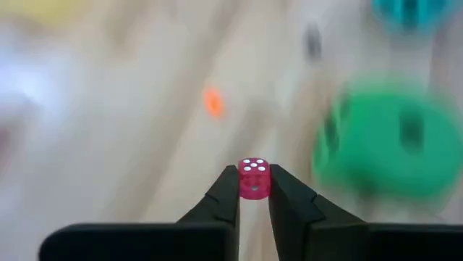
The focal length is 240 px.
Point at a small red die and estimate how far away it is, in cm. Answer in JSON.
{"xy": [253, 166], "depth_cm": 10.1}
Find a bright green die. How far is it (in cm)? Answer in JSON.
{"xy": [388, 151], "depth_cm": 15.6}
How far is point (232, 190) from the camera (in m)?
0.077
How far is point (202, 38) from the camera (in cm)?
27.6
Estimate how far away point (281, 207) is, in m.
0.080
